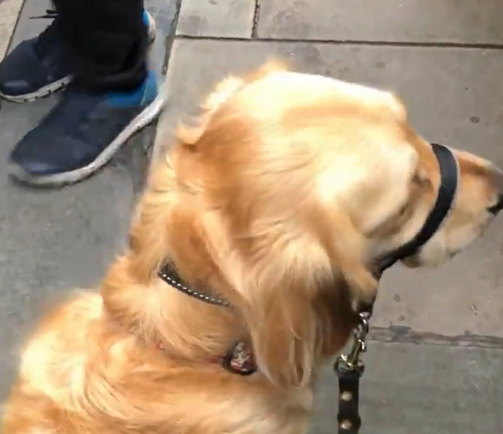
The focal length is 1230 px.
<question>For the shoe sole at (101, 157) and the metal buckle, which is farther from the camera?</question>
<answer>the shoe sole</answer>
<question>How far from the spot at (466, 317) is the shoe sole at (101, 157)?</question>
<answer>58 cm</answer>
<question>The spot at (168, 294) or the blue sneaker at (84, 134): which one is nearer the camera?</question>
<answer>the spot at (168, 294)</answer>
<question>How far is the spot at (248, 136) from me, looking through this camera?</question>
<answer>118 cm</answer>
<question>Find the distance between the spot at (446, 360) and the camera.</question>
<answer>158 cm</answer>
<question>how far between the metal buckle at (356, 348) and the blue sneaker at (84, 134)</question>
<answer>69 cm</answer>
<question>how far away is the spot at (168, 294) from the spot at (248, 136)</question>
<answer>17 cm</answer>
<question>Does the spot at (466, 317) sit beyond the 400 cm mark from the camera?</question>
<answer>no</answer>
